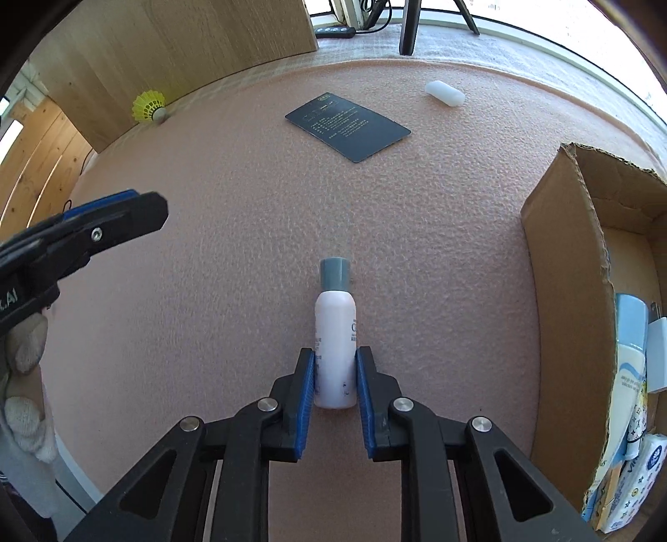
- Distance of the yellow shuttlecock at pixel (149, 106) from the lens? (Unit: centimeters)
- It's roughly 23.6 cm from the lens.
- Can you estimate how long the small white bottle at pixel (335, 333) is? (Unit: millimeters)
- I'd say 71 mm.
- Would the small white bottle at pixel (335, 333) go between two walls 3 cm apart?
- Yes.
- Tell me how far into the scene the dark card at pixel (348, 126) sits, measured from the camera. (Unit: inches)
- The dark card at pixel (348, 126) sits about 6.5 in away.
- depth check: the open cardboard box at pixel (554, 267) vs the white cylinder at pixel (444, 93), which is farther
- The white cylinder lies farther out.
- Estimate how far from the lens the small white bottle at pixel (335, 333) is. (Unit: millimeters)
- It's 112 mm away.
